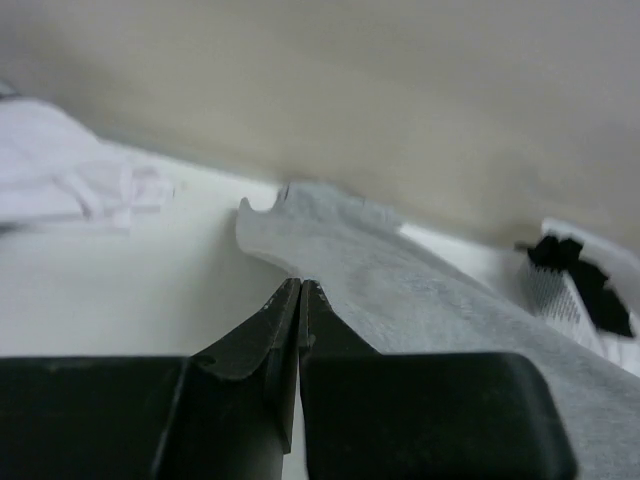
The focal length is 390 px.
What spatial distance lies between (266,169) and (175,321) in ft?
1.02

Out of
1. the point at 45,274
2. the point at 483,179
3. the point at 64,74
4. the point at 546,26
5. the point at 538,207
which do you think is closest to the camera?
the point at 45,274

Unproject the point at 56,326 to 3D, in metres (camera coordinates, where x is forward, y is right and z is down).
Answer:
(0.390, -0.259, 0.082)

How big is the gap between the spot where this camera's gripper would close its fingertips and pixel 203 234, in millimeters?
404

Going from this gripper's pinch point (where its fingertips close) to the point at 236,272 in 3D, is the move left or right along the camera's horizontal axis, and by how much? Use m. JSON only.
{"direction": "left", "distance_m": 0.095}

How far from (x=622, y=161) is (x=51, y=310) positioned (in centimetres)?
83.5

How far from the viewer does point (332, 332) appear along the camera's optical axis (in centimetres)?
9.1

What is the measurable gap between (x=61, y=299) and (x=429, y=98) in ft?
1.72

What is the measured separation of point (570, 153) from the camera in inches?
24.43

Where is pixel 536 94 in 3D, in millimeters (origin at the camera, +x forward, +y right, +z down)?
(540, 313, -211)

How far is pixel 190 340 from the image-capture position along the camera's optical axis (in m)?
0.43

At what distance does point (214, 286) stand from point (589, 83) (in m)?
0.57

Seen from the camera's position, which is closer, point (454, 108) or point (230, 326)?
point (230, 326)

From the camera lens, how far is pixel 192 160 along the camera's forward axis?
60.7 cm

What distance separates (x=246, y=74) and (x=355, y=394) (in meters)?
0.56

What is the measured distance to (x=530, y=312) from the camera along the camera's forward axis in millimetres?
700

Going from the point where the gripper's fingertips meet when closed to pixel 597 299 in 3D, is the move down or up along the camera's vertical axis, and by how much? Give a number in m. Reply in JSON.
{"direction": "down", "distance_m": 0.082}

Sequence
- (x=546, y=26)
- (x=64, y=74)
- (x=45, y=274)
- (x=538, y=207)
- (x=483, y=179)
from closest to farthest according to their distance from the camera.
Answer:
(x=45, y=274) < (x=546, y=26) < (x=64, y=74) < (x=483, y=179) < (x=538, y=207)

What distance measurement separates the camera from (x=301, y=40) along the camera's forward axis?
1.605 feet

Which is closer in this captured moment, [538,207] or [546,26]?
[546,26]

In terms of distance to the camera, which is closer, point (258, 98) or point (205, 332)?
point (205, 332)

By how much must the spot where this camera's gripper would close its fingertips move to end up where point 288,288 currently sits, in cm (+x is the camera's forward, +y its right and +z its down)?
(-2.0, -0.3, -0.2)

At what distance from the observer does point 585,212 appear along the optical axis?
28.67 inches

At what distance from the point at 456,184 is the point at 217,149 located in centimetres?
41.0

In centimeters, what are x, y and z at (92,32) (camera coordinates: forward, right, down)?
(48.5, -27.7, -26.8)

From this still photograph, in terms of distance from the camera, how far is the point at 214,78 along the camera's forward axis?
1.738 ft

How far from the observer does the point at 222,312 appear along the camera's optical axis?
18.51 inches
